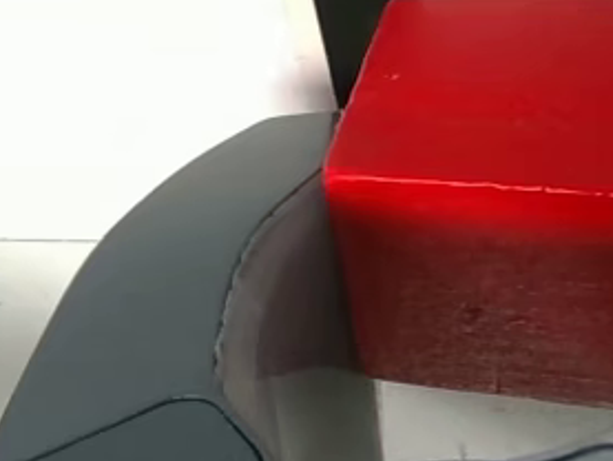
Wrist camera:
the spot at (237, 189) z-depth - 4.1 inches
estimated depth of the red cube @ (516, 185) - 3.7 inches
